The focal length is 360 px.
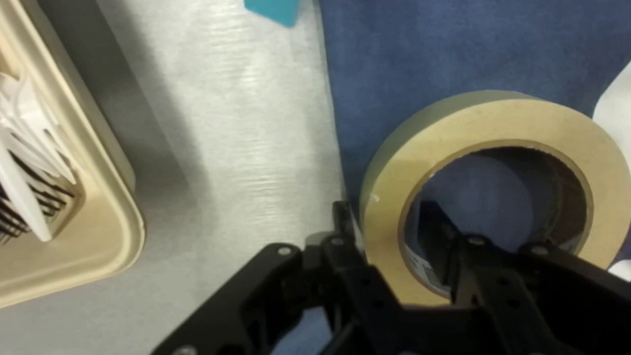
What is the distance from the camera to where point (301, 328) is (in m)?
0.22

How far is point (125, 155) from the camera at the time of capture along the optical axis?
185 millimetres

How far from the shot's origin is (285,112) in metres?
0.17

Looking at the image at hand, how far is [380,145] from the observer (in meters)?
0.17

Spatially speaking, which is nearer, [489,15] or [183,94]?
[489,15]

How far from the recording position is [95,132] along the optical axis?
133 millimetres

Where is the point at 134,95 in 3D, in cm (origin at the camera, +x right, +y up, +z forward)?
(-8.7, 4.0, 17.3)

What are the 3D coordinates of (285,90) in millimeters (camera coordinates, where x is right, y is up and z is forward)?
(-15, 41, 169)

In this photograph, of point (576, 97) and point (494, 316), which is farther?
point (576, 97)

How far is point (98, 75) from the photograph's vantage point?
0.17 meters

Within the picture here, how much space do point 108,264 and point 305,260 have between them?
0.09 meters

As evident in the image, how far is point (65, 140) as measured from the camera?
6.19 inches

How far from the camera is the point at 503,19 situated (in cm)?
14.9

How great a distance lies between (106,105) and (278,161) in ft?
0.28

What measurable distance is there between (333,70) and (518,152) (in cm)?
9.4

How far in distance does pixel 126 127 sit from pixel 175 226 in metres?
0.06

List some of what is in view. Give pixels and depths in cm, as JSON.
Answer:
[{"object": "masking-tape roll", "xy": [493, 121], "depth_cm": 13.7}, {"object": "table", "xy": [237, 124], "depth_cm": 17.6}]

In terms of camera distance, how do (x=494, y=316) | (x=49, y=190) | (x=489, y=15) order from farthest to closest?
1. (x=49, y=190)
2. (x=489, y=15)
3. (x=494, y=316)
